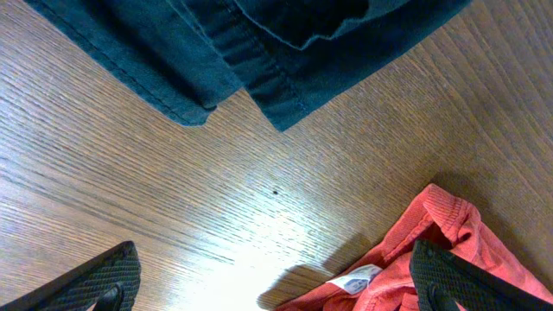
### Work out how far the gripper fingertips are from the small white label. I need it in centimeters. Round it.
13

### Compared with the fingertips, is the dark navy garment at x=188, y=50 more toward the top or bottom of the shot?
top

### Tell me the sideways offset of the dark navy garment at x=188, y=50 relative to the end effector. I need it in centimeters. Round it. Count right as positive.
-3

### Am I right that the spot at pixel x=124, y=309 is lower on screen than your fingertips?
yes

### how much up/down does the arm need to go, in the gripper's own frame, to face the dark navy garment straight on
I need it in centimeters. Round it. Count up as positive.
6

